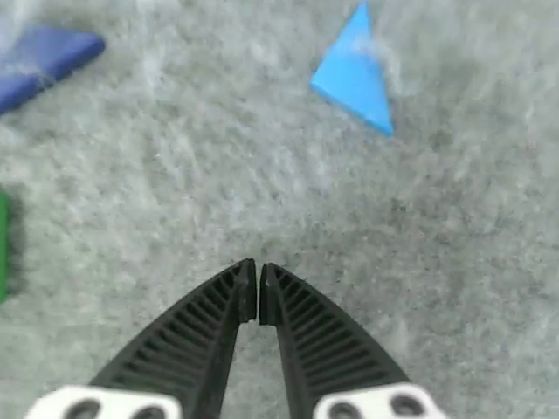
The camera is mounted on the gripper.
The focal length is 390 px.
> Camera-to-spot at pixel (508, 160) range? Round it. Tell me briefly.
About 6 inches.
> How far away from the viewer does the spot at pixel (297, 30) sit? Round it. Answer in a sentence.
It's about 6 inches away.
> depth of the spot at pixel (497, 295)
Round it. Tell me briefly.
Depth: 6 inches.
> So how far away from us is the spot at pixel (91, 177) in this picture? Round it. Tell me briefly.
Around 5 inches.
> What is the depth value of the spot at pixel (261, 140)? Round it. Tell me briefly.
About 6 inches.
